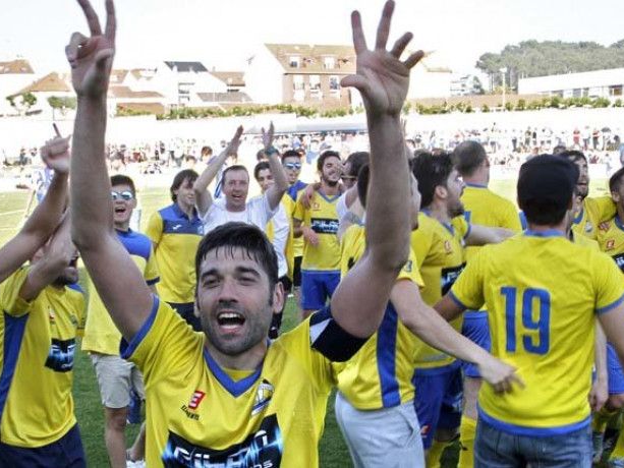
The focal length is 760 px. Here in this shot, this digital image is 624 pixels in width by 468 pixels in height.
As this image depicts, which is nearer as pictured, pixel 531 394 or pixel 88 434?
pixel 531 394

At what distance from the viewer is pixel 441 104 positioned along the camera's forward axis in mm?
70519

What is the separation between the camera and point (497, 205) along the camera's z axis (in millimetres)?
6567

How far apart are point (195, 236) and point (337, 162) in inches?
121

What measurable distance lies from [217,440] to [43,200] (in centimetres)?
206

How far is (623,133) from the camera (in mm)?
53450

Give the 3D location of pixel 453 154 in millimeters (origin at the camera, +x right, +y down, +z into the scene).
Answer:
(1264, -715, 6894)

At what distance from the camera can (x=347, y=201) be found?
22.2ft

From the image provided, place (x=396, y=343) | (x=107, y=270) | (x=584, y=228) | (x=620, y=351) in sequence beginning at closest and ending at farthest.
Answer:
(x=107, y=270), (x=620, y=351), (x=396, y=343), (x=584, y=228)

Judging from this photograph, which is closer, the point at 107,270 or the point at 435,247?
the point at 107,270

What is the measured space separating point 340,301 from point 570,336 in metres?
1.90

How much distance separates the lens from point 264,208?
9179 mm

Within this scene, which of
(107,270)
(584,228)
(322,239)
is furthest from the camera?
(322,239)

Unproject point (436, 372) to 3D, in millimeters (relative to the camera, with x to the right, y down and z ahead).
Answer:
(808, 906, 5016)

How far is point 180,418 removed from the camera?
2.37m

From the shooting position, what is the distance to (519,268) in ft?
12.9

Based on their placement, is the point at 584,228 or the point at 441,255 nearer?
the point at 441,255

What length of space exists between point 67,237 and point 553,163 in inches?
101

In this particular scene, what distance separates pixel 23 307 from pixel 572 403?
2.97m

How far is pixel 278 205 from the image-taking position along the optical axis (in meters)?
9.26

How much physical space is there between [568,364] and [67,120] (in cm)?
6661

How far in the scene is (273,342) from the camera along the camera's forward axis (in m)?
2.59

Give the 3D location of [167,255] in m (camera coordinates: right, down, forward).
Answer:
(-1.51, 0.23, 7.91)
